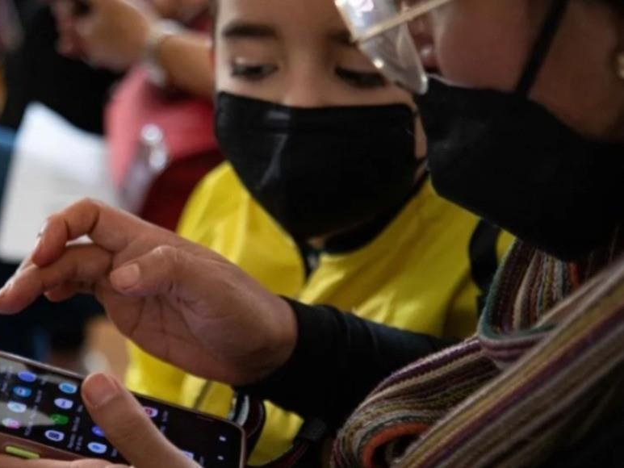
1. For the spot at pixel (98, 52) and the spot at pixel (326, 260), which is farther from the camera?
the spot at pixel (98, 52)
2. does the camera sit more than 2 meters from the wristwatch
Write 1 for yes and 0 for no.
0
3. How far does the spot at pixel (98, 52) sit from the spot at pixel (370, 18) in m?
0.63 meters
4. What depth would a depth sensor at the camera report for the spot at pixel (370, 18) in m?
1.03 meters
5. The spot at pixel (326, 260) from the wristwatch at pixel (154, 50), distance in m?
0.39 meters
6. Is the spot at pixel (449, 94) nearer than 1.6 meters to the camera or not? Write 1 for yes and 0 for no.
1
